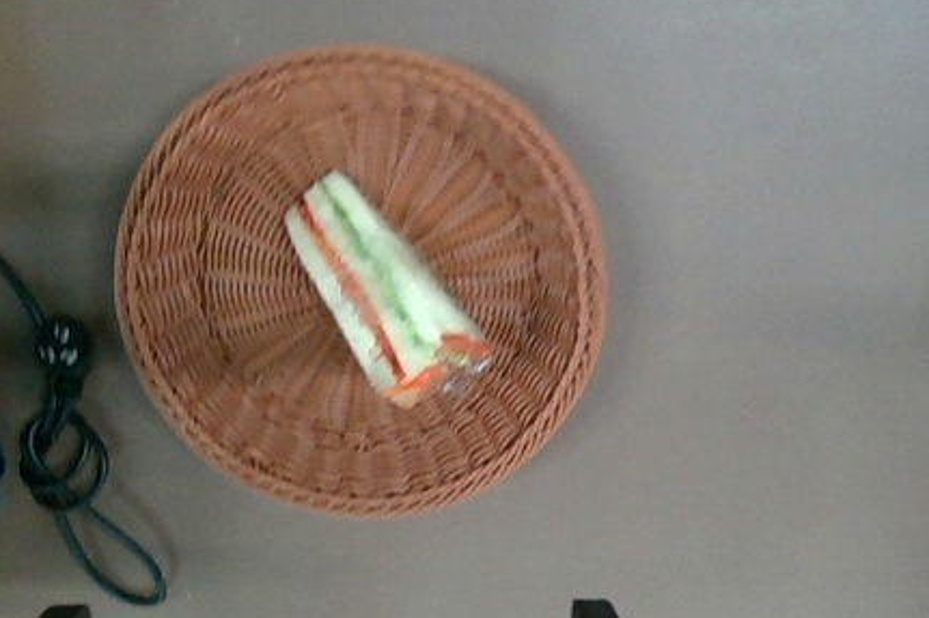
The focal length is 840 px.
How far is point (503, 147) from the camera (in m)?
0.491
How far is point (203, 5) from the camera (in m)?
0.508
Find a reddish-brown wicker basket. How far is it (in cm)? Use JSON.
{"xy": [233, 339], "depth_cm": 55.2}
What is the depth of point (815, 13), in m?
0.503
